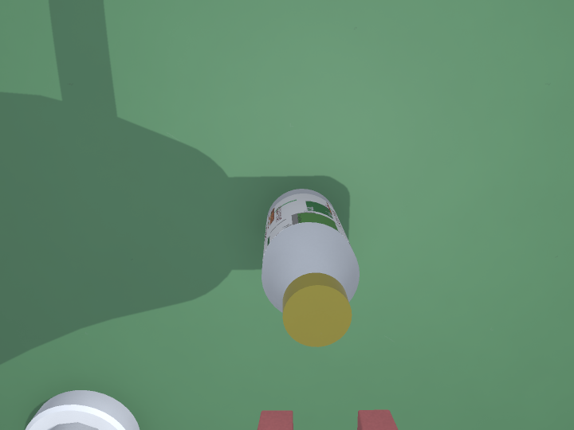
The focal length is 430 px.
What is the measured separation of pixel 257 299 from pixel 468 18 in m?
0.245

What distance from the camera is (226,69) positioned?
28.8 centimetres

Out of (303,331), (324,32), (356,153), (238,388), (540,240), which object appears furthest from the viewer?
(238,388)

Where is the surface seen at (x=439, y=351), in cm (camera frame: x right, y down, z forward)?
(12.4, 11.1, 35.1)

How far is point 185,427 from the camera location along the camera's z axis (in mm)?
368

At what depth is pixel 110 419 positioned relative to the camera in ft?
1.122

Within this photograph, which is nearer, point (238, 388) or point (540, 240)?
point (540, 240)

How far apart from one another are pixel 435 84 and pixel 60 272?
0.998 feet

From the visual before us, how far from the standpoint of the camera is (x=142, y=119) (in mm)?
296

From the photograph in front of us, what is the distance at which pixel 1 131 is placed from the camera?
296mm

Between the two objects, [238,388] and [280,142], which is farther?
[238,388]

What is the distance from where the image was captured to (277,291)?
0.686 ft

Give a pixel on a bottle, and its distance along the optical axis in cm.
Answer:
(308, 267), 20.1 cm

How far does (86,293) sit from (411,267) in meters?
0.250

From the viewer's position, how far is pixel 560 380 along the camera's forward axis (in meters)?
0.361

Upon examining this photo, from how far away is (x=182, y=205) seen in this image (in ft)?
1.027

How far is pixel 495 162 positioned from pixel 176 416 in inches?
12.72

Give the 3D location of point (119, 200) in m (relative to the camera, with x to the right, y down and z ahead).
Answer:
(-0.121, -0.011, 0.311)
